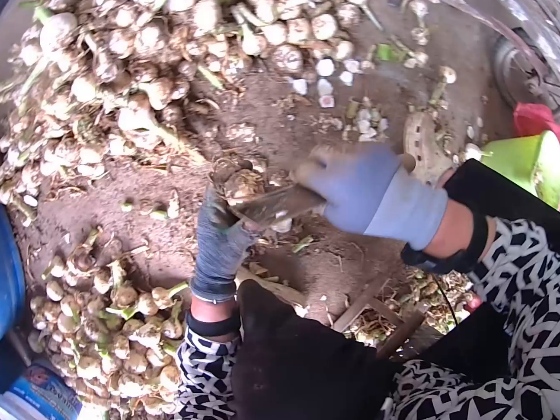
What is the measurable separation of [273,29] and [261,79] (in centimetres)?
11.8

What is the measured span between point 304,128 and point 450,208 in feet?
1.278

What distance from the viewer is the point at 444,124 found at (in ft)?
2.009

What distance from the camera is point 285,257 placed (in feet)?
1.925

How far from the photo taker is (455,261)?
0.724ft

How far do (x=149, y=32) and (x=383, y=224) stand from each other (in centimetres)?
40.0

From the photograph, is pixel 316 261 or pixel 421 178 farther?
pixel 316 261

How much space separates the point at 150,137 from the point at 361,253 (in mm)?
528

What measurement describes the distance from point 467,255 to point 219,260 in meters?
0.264

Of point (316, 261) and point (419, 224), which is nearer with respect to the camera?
point (419, 224)

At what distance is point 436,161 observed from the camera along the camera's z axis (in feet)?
1.701

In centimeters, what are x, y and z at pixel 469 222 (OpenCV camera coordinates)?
(18.1, 1.5, 20.8)

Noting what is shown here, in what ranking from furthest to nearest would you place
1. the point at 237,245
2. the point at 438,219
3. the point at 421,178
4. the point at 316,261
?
the point at 316,261, the point at 421,178, the point at 237,245, the point at 438,219

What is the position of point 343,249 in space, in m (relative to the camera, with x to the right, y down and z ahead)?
(0.149, 0.093, 0.612)

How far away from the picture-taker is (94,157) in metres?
0.394

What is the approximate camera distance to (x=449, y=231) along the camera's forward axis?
21.2 cm

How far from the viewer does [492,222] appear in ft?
0.675

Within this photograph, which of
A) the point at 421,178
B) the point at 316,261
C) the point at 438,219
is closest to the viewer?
the point at 438,219

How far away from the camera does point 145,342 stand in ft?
1.513

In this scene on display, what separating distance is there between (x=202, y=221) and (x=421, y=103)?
61.5 cm

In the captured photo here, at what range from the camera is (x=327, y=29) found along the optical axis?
442 mm

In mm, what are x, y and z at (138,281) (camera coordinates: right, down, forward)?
(-321, 167, 532)
